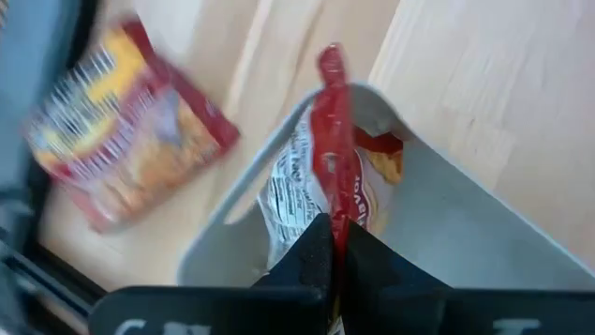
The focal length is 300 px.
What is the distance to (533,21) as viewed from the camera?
169 millimetres

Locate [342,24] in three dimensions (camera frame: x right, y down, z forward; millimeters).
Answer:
(30, -94, 201)

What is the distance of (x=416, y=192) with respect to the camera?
18.9 centimetres

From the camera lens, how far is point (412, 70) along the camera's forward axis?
0.189 m

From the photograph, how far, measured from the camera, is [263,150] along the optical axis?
21.6 cm

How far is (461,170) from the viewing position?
18.0cm

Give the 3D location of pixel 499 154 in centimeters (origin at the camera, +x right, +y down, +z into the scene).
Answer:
(11.9, -0.8, 17.5)

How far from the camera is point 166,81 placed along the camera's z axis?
0.718ft

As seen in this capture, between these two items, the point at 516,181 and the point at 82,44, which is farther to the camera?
the point at 82,44

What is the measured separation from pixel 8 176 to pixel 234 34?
0.261m

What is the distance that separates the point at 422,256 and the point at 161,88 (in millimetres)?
211

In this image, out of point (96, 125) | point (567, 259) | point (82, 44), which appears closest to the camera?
point (567, 259)

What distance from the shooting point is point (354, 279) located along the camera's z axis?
7.3cm

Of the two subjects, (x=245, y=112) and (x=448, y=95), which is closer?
(x=448, y=95)

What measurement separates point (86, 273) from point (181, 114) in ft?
0.595

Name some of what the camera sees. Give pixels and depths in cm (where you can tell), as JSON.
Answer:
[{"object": "maroon-and-yellow noodle packet", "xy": [307, 187]}, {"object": "grey tray", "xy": [468, 224], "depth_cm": 18.1}]

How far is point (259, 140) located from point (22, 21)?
0.265m

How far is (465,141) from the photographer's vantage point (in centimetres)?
18.1
